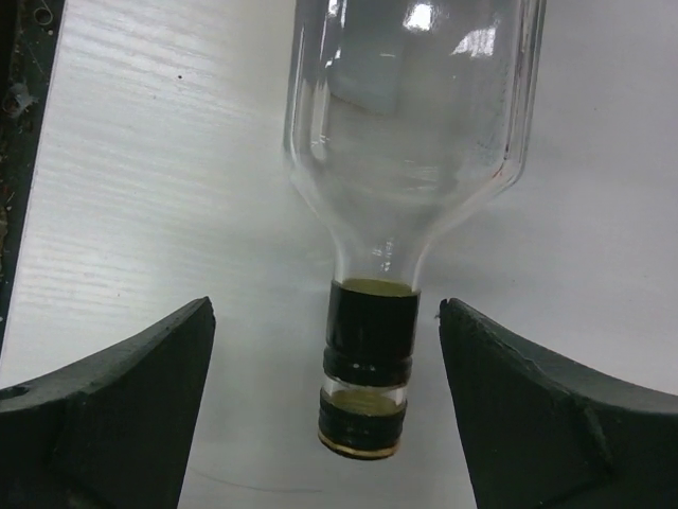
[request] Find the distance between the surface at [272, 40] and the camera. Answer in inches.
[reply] 6.7 in.
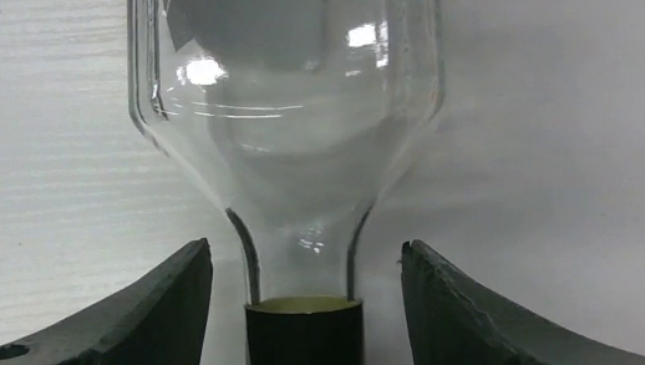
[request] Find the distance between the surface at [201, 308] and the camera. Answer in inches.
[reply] 5.3 in.
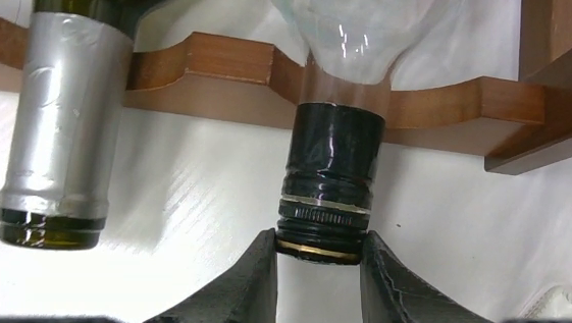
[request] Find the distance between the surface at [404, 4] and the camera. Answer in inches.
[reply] 5.1 in.
